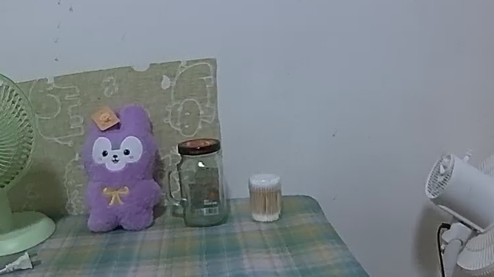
width of the purple plush toy in scene (cm) = 13.3
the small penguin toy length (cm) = Not found
